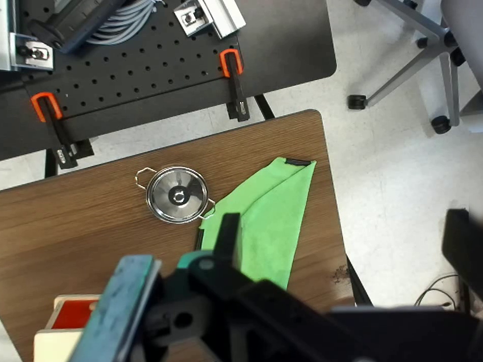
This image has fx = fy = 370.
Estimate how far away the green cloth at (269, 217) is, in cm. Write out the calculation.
Actual span ~ 16.3 cm
Edges: (215, 205), (300, 225)
Apparent span = sqrt((300 - 215)**2 + (225 - 205)**2) = 87 px
Depth = focal length * actual span / apparent span = 370 * 16.3 / 87 = 69.3 cm
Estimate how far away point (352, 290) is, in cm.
77.6
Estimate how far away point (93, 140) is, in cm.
116.6
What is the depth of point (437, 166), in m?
1.534
